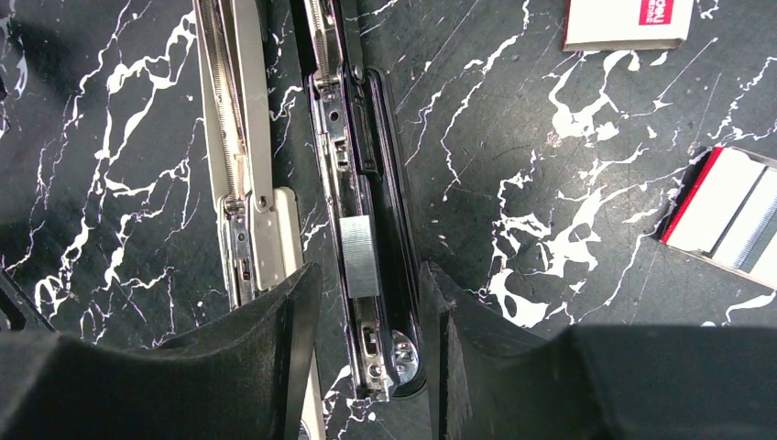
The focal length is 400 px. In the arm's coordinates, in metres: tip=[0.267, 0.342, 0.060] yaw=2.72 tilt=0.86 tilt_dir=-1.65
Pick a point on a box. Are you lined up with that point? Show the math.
Box: pixel (610, 25)
Going straight down, the gripper lands at: (390, 260)
Error right in the picture: about 0.083 m
Error up in the picture: about 0.089 m
Picture right, in the arm's axes = (cos(yaw), sin(yaw)) = (cos(2.72), sin(2.72)) = (-0.912, 0.409)
Picture up, in the arm's axes = (-sin(yaw), cos(yaw)) = (-0.409, -0.912)
Move = error right * picture right + error up * picture up = 0.083 * (-0.912, 0.409) + 0.089 * (-0.409, -0.912) = (-0.112, -0.047) m
New position = tip + move = (0.267, 0.342) + (-0.112, -0.047) = (0.155, 0.295) m
Distance to move = sqrt((-0.112)^2 + (-0.047)^2) = 0.121 m
Lined up (within 0.02 m)? 0.121 >= 0.02, so no
